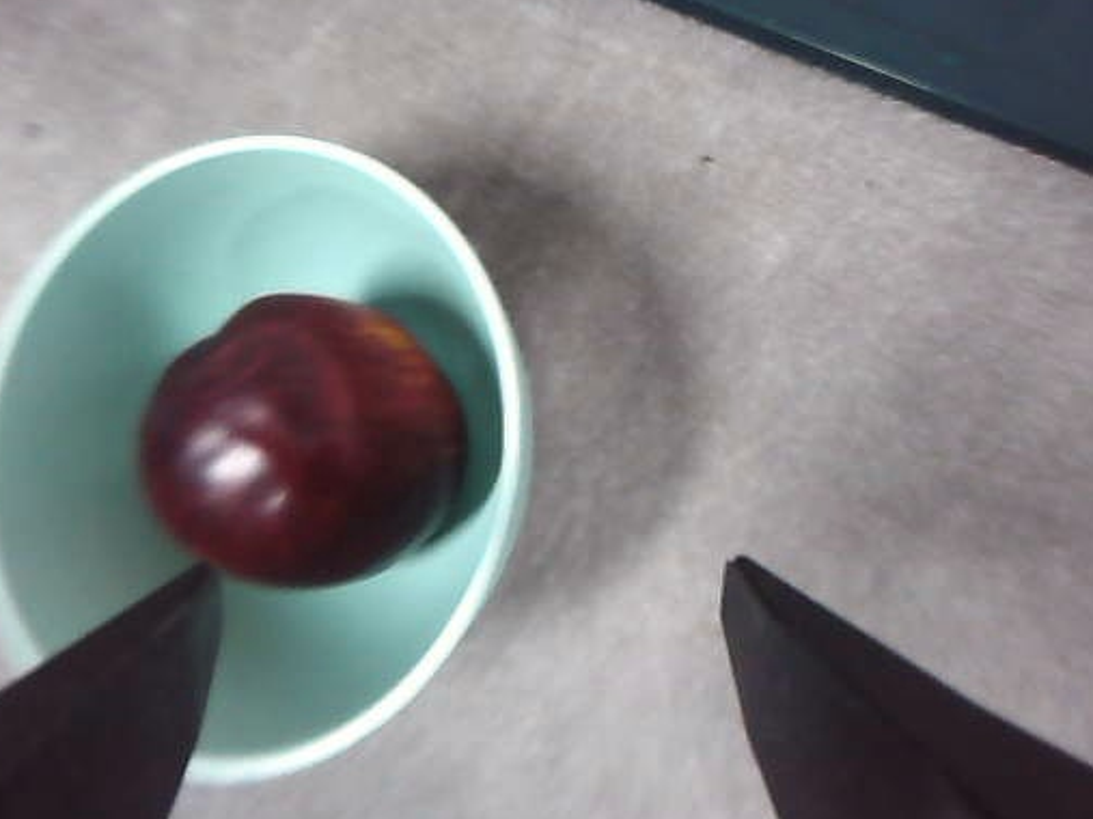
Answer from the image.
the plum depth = 17.1cm
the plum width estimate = 6.0cm
